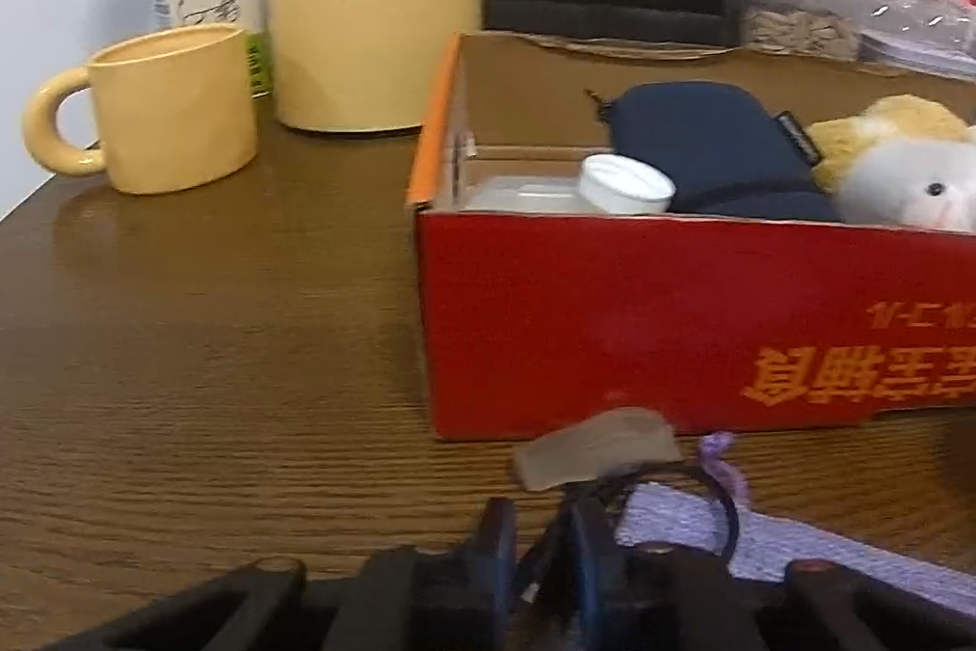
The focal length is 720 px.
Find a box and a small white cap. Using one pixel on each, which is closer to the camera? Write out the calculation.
Box: at (719, 323), depth ≈ 17.7 cm
Small white cap: at (617, 183), depth ≈ 21.6 cm
Depths: 17.7 < 21.6
Answer: box
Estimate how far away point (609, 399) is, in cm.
19.0
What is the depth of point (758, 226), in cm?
16.1
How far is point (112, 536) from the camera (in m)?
0.16
